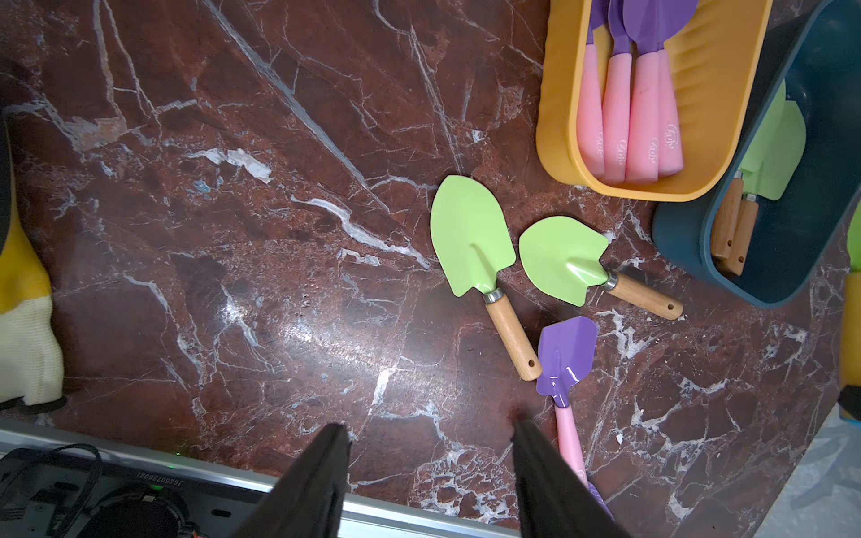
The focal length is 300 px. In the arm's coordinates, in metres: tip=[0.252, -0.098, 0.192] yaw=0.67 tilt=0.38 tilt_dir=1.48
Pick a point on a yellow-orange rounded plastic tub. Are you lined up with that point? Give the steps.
Yellow-orange rounded plastic tub: at (713, 51)
Spot straight below the gripper: (374, 286)
Offset right in the image: about 0.292 m
Offset up in the image: about 0.188 m
Image right, in the arm's axes = (cos(yaw), sin(yaw)) = (cos(0.67), sin(0.67)) = (0.784, 0.621)
Image up, in the arm's axes = (-sin(yaw), cos(yaw)) = (-0.621, 0.784)
Move = offset right * image right + offset up * image up = 0.292 * (0.784, 0.621) + 0.188 * (-0.621, 0.784) = (0.112, 0.329) m
Goal = tip + move = (0.252, -0.098) + (0.112, 0.329) = (0.364, 0.231) m
Length of the move = sqrt(0.112^2 + 0.329^2) = 0.348 m
Lined up (within 0.02 m)? 0.348 >= 0.02, so no
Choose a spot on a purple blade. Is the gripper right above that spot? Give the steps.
Purple blade: at (569, 339)
Spot straight below the gripper: (374, 286)
Offset right in the image: about 0.194 m
Offset up in the image: about -0.061 m
Image right, in the arm's axes = (cos(yaw), sin(yaw)) = (cos(0.67), sin(0.67)) = (0.784, 0.621)
Image up, in the arm's axes = (-sin(yaw), cos(yaw)) = (-0.621, 0.784)
Move = offset right * image right + offset up * image up = 0.194 * (0.784, 0.621) + (-0.061) * (-0.621, 0.784) = (0.190, 0.073) m
Goal = tip + move = (0.252, -0.098) + (0.190, 0.073) = (0.442, -0.025) m
Length of the move = sqrt(0.190^2 + 0.073^2) = 0.204 m
Lined up (within 0.02 m)? 0.204 >= 0.02, so no
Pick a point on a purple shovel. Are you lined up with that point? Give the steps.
Purple shovel: at (656, 19)
Spot straight below the gripper: (374, 286)
Offset right in the image: about 0.241 m
Offset up in the image: about 0.211 m
Image right, in the arm's axes = (cos(yaw), sin(yaw)) = (cos(0.67), sin(0.67)) = (0.784, 0.621)
Image up, in the arm's axes = (-sin(yaw), cos(yaw)) = (-0.621, 0.784)
Move = offset right * image right + offset up * image up = 0.241 * (0.784, 0.621) + 0.211 * (-0.621, 0.784) = (0.058, 0.315) m
Goal = tip + move = (0.252, -0.098) + (0.058, 0.315) = (0.310, 0.217) m
Length of the move = sqrt(0.058^2 + 0.315^2) = 0.320 m
Lined up (within 0.02 m)? 0.320 >= 0.02, so no
